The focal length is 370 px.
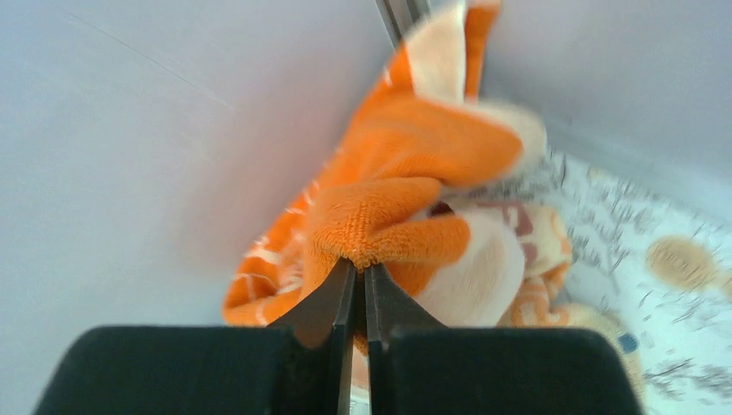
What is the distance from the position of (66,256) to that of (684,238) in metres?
0.44

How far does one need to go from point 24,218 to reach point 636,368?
404mm

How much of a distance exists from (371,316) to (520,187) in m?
0.28

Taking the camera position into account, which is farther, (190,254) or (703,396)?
(190,254)

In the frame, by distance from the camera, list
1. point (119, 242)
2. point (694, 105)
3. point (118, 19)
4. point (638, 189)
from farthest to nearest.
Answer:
point (638, 189)
point (119, 242)
point (694, 105)
point (118, 19)

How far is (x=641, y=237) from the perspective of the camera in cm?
28.3

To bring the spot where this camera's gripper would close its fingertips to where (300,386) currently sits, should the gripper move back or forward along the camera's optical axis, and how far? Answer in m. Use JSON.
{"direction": "back", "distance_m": 0.106}

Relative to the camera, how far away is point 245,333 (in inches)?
1.33

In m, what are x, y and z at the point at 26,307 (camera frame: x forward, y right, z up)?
(0.250, -0.232, -0.065)

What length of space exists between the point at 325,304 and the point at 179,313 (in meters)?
0.32

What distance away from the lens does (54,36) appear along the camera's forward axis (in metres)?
0.18

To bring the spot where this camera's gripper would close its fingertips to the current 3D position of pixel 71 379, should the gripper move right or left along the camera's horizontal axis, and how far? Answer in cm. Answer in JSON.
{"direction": "left", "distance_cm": 2.2}

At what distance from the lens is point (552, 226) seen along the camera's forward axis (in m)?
0.28

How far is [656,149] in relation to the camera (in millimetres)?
274

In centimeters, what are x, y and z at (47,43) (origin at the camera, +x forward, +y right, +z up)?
(18.5, -16.1, 8.4)

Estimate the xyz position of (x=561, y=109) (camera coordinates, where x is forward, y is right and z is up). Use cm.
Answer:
(31.2, 16.4, 8.6)

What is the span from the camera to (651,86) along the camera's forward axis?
233 mm

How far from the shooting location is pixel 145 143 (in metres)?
0.24

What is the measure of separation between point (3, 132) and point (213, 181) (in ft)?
0.41

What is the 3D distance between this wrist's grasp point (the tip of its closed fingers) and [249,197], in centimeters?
21.0

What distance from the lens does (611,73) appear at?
0.808ft

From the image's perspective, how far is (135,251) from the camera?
0.28m

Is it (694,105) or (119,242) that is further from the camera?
(119,242)

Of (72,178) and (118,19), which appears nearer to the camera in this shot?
(118,19)

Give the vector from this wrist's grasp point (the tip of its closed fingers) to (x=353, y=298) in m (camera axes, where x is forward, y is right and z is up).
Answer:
(-0.048, -0.001, -0.004)

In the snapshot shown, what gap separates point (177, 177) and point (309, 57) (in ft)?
0.45

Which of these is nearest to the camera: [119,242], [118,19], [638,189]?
[118,19]
